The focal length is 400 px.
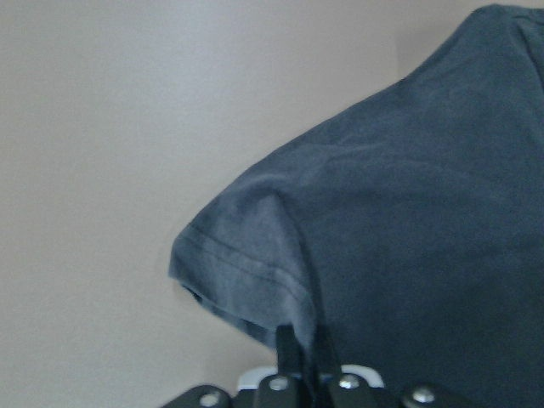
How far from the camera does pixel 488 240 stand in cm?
18.2

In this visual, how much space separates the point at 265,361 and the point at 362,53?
18.6 cm

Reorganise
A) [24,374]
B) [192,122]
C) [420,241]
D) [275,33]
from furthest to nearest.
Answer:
[275,33]
[192,122]
[420,241]
[24,374]

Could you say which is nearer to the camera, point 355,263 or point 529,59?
point 355,263

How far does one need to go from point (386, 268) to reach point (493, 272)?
0.157 feet

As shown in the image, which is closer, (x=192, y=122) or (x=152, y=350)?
(x=152, y=350)

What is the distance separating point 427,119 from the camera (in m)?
0.215

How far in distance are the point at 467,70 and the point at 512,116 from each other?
3.9cm

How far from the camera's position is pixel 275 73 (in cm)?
23.2

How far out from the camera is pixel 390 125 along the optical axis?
213mm

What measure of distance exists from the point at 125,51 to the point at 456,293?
0.221 meters

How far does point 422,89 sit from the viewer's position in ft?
0.744

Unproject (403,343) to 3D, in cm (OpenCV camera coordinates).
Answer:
(5.3, 5.5, 15.9)

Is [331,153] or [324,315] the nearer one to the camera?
[324,315]

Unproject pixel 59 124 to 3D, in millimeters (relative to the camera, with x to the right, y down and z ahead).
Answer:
(-112, -43, 209)

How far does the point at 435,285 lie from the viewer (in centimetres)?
17.2

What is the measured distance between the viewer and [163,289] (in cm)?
17.2

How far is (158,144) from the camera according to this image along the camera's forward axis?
0.674ft

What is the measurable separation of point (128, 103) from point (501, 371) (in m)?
0.218

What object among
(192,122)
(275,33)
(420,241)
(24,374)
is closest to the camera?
(24,374)

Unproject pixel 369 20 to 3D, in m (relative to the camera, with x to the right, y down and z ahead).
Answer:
(0.063, -0.120, 0.256)

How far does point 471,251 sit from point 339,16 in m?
0.169

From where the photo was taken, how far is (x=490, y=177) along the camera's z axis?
0.652 feet
